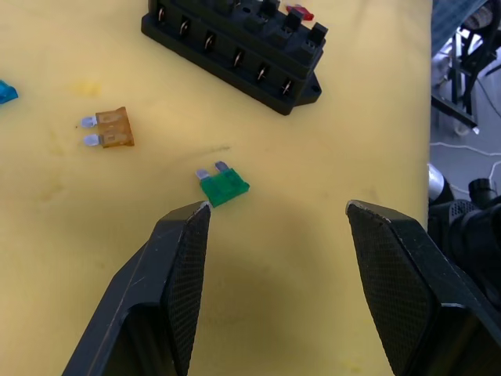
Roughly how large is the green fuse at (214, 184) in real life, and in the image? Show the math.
Actual size: about 1.7 cm
Edges: (202, 191), (237, 173)
Apparent size = sqrt((237 - 202)^2 + (191 - 173)^2) = 39 px
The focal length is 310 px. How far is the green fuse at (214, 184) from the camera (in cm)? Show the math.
Depth = focal length * actual size / apparent size = 310 * 1.7 / 39 = 13.5 cm
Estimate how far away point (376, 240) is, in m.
0.078
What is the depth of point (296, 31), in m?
0.161
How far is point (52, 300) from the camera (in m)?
0.091
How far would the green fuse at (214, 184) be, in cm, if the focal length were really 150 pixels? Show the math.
Depth = focal length * actual size / apparent size = 150 * 1.7 / 39 = 6.5 cm
